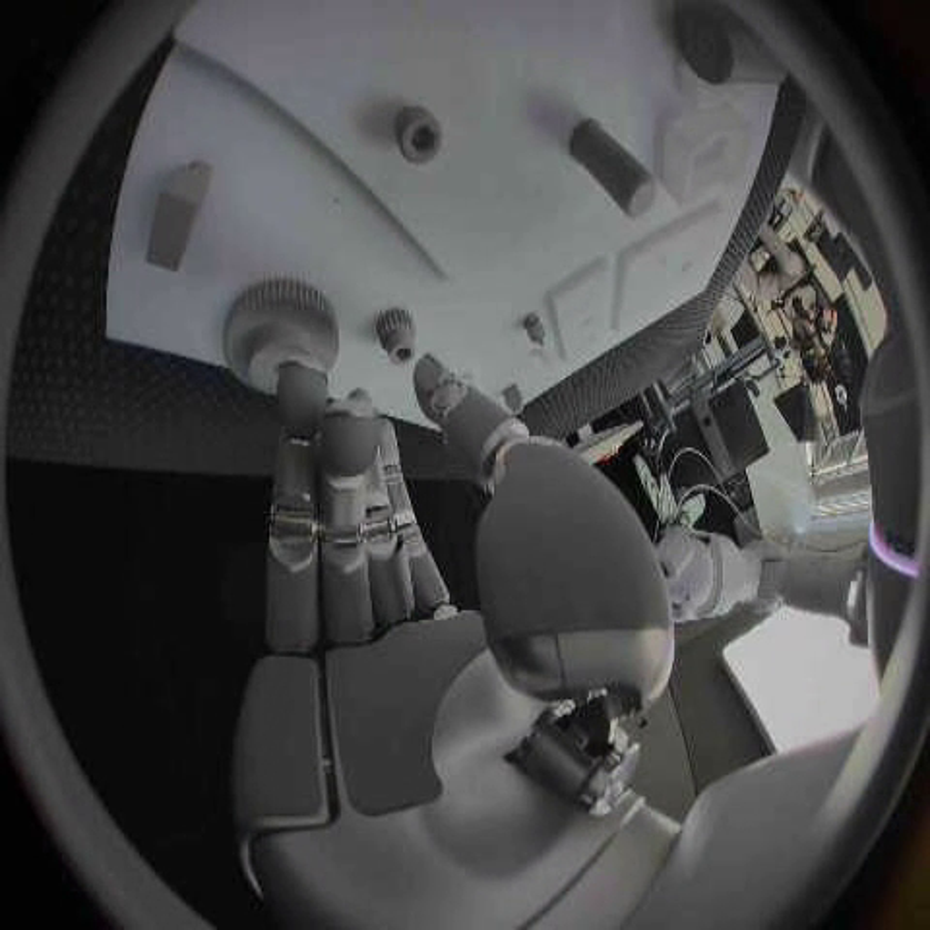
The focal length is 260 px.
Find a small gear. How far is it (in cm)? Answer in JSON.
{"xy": [398, 336], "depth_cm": 13.1}
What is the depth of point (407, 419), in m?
0.256
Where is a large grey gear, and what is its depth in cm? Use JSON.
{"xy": [279, 326], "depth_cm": 9.3}
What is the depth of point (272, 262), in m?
0.081
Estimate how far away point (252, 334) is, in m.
0.091
